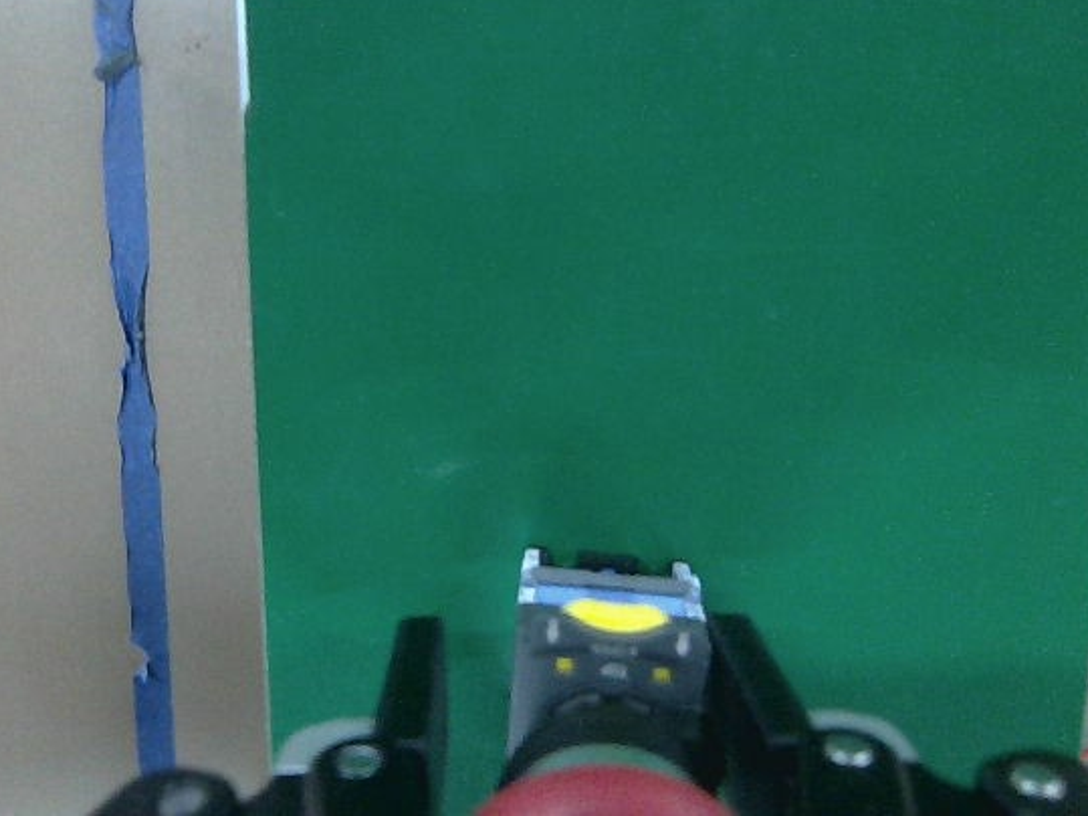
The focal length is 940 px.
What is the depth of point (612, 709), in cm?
12.5
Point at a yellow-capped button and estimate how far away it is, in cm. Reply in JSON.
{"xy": [616, 619], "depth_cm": 13.9}
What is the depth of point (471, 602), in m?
0.169
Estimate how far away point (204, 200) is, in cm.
22.8
